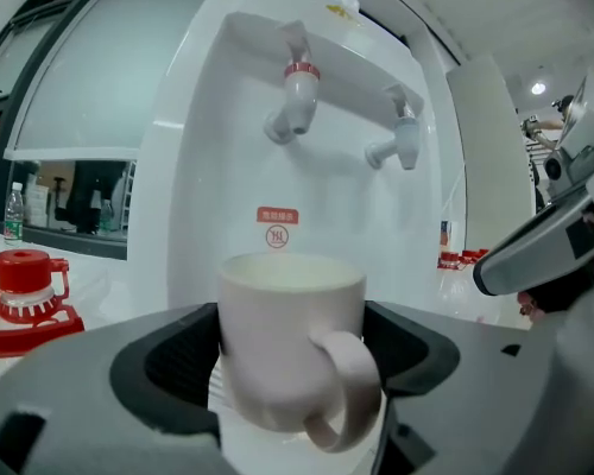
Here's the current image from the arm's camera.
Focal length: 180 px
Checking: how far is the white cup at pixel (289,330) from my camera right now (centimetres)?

It's 7.3 centimetres away.

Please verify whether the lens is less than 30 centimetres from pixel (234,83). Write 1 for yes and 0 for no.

1

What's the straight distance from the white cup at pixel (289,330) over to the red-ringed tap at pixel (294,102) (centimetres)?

My estimate is 12.0 centimetres.

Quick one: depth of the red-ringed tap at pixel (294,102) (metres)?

Looks like 0.089 metres.

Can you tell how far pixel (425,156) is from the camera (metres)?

Its depth is about 0.176 metres.

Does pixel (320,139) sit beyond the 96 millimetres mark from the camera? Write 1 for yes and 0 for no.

1

